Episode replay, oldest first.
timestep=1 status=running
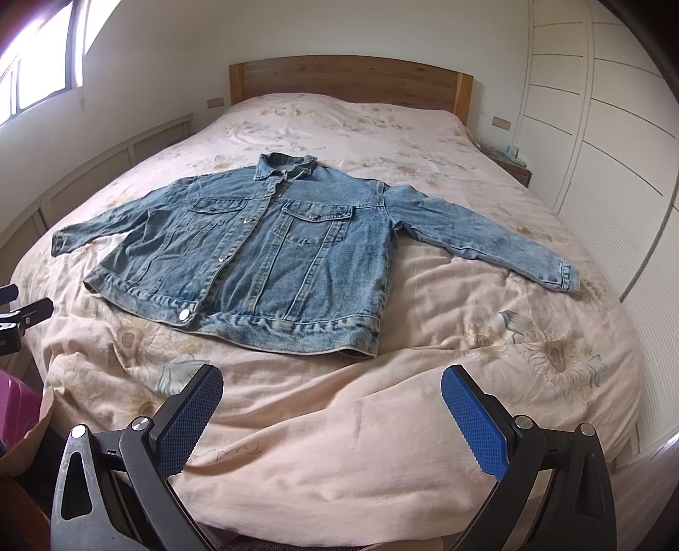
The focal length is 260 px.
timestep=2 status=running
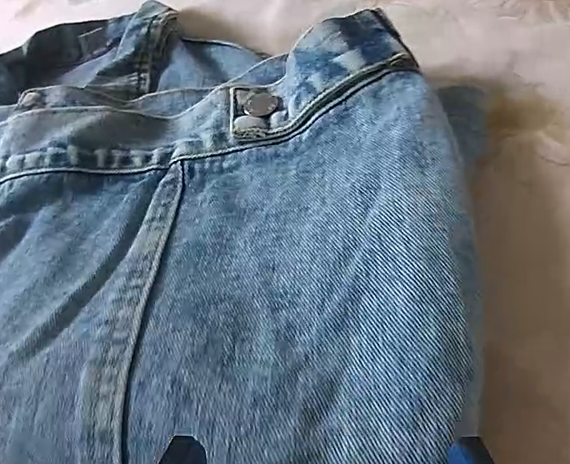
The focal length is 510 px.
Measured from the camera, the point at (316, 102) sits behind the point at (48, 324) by 52 millimeters.
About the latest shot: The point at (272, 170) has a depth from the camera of 228 millimeters.
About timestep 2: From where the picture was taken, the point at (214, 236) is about 203 millimeters away.
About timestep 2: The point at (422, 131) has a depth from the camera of 188 millimeters.
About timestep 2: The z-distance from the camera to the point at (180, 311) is 170 millimeters.
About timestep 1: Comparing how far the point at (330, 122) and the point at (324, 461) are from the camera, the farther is the point at (330, 122).
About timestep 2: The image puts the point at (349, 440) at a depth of 128 millimeters.
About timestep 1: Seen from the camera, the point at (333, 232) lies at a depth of 448 millimeters.
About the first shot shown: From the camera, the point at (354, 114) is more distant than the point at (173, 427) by 1221 millimeters.
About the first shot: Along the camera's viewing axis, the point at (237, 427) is 221 millimeters out.
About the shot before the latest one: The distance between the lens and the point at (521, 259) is 403 millimeters.
